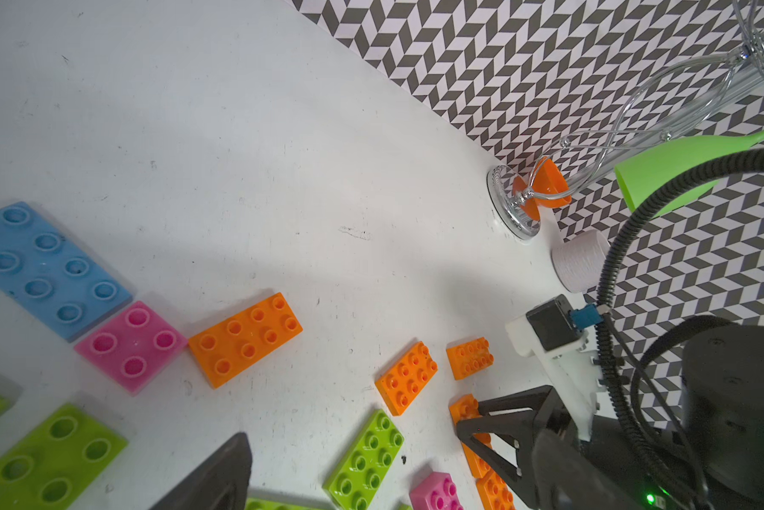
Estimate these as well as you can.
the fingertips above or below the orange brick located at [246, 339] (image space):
Below
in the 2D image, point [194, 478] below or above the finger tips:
Below
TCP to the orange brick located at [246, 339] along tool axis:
8.5cm
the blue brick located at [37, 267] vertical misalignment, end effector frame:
2.6cm up
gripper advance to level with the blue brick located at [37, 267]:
6.6cm
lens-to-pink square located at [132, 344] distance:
14.6cm
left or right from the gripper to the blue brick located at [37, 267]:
Left
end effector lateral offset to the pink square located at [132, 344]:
12.4cm to the left
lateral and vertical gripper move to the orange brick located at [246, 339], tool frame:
8.3cm to the left; 3.3cm down
